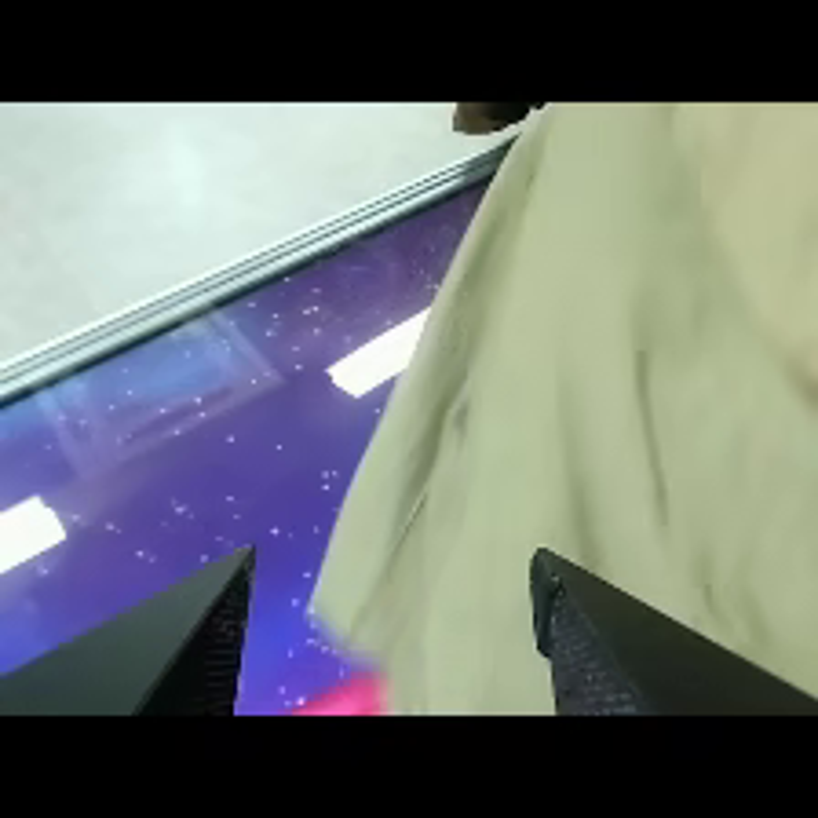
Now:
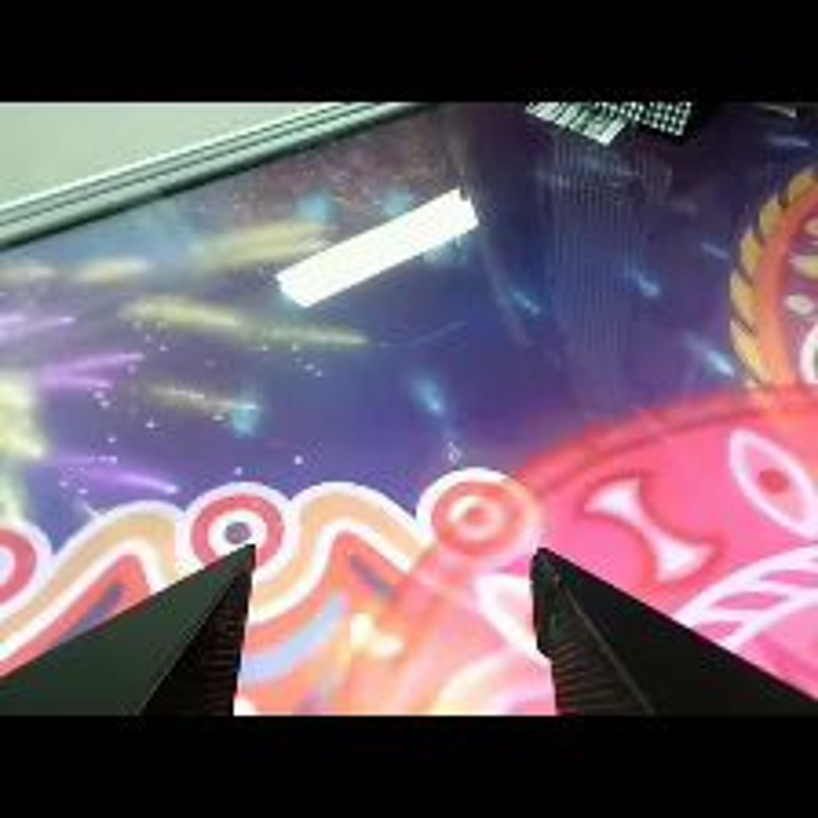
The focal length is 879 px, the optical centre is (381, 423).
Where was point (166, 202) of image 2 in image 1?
[217, 313]
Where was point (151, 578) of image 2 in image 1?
hidden
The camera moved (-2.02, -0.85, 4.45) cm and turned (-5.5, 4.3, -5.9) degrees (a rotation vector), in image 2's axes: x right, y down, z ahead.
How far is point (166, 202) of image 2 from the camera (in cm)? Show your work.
Same point in image 1: (217, 313)
Lens distortion: small
Corrected for the turn = (217, 313) rotated by (5.5, -4.3, 5.9) degrees = (161, 203)
Shift in x = 161 − 166 = -5 px, too small to triangulate
Estimated depth ≈ 82.2 cm
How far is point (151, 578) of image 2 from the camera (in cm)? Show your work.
Same point in image 1: hidden, so can't triangulate
Estimated depth ≈ 53.8 cm
